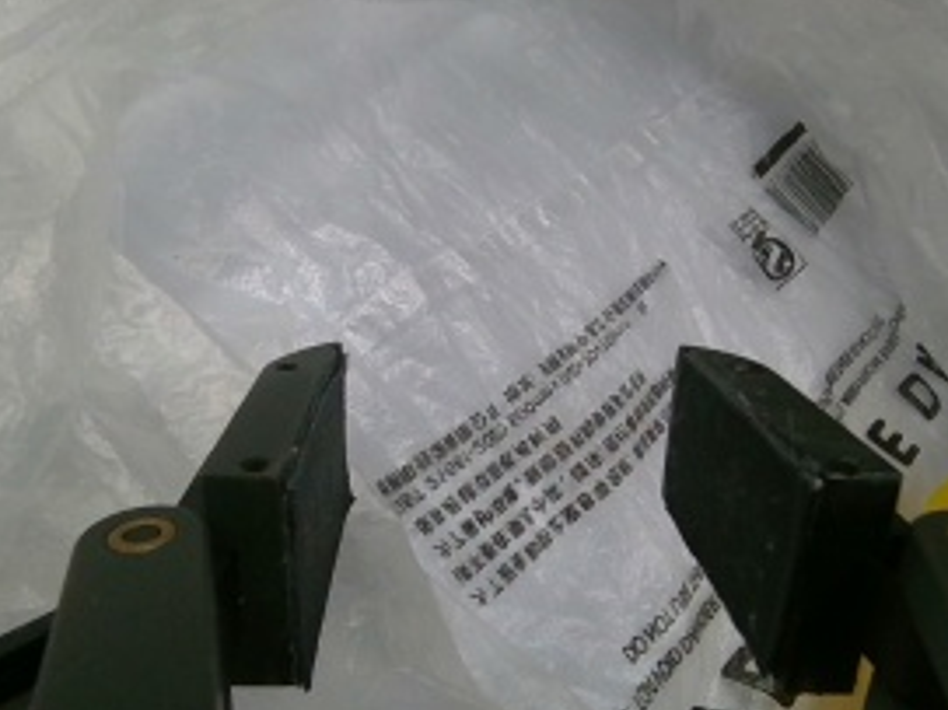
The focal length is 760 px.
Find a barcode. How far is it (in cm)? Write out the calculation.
Position in the image: (806, 183)
Opposite edges: (773, 149), (835, 211)
Size in pixels = sqrt((835 - 773)^2 + (211 - 149)^2) = 88 px
Real size ≈ 2.6 cm
Distance from the camera = focal length * real size / size in pixels = 760 * 2.6 / 88 = 22.5 cm
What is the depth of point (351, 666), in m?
0.121
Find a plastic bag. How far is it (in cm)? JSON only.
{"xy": [71, 190], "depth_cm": 13.7}
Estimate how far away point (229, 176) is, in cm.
15.0
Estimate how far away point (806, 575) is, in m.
0.075
